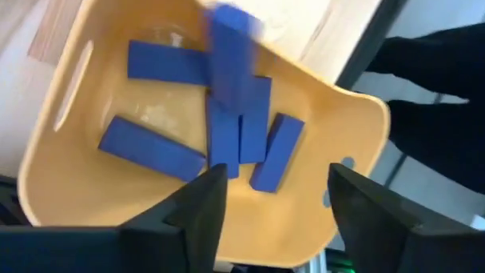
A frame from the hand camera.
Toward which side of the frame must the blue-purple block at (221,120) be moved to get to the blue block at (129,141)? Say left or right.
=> left
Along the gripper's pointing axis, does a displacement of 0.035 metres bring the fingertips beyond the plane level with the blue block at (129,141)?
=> no
